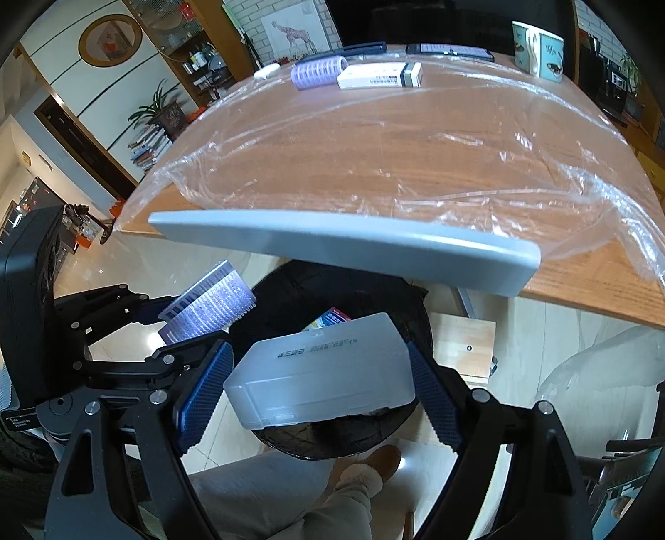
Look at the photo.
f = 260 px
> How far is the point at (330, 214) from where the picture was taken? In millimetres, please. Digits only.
124
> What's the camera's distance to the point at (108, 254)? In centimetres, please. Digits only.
207.6
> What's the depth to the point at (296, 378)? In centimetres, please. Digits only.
9.5
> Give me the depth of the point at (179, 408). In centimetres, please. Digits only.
6.5
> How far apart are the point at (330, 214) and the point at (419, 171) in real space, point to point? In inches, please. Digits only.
2.9
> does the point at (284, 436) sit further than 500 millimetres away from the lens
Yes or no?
no
